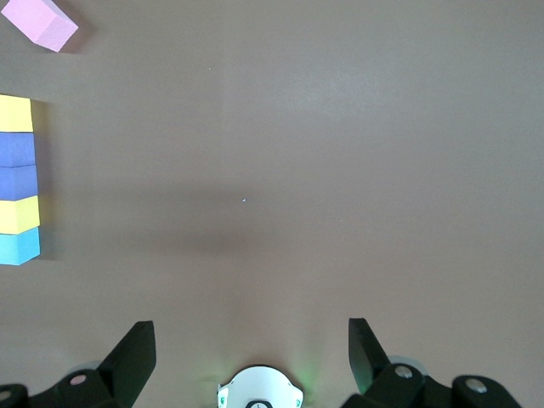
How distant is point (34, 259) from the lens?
26.35 inches

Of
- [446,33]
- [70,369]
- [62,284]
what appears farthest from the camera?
[70,369]

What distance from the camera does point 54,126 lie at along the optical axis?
0.61 meters

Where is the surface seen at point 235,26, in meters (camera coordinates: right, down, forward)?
(-0.068, -0.312, 0.571)

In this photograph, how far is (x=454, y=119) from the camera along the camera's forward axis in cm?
60.5

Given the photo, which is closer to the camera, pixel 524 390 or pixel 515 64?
pixel 515 64

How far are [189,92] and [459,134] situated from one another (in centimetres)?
50.5

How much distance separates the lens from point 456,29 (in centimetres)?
57.1

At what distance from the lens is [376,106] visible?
601 mm

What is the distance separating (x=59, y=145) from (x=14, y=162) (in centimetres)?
7.9

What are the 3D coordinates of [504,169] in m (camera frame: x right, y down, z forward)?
(0.442, -0.069, 0.625)

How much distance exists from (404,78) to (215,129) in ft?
1.17

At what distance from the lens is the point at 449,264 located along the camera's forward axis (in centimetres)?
67.0

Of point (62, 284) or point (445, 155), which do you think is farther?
point (62, 284)

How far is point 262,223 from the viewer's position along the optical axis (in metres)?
0.65

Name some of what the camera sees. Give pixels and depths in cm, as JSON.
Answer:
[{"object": "loose pink block", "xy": [42, 25], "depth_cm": 51.7}]

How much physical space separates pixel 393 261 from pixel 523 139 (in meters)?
0.33

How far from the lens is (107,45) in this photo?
0.58 meters
